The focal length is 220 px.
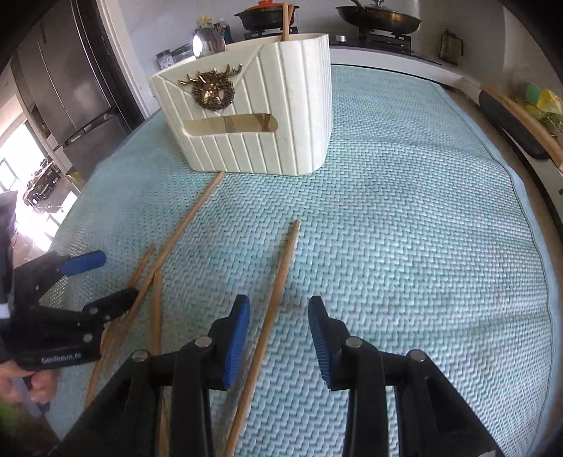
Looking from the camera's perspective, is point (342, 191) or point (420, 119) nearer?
point (342, 191)

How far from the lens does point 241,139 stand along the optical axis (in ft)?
0.58

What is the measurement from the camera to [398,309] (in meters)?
0.12

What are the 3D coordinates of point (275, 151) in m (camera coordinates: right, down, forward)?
(-0.005, -0.067, 0.180)

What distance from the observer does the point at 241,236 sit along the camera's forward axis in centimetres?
16.7

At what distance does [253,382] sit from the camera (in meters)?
0.10

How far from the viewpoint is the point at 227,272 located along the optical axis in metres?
0.15

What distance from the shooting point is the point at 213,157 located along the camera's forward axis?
0.673ft

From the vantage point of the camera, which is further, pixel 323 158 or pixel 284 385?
pixel 323 158

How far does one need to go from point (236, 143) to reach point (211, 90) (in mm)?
56

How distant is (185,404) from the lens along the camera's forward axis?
39mm

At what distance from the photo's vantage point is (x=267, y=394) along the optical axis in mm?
99

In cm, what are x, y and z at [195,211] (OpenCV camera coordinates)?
(-8.1, -1.7, 19.3)

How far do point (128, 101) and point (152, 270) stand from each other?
79.4 cm

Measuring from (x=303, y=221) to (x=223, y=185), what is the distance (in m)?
0.10

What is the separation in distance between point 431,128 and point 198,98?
31.2 centimetres

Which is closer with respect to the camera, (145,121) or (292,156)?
(292,156)

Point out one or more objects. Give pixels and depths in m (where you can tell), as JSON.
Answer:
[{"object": "teal woven mat", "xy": [422, 246], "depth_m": 0.142}, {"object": "spoon", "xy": [207, 43]}, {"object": "single chopstick", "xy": [277, 292], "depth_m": 0.135}, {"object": "cutting board", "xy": [521, 119]}, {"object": "fridge", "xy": [70, 77]}]
